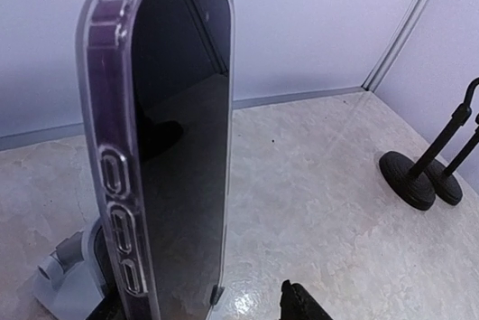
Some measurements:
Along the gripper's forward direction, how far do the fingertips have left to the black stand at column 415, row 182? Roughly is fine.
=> ~27 cm
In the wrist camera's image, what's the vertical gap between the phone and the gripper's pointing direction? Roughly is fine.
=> up: 7 cm
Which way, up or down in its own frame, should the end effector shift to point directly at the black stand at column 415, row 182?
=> down
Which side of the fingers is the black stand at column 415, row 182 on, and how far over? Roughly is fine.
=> right: 32 cm
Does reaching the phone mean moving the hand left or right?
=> left
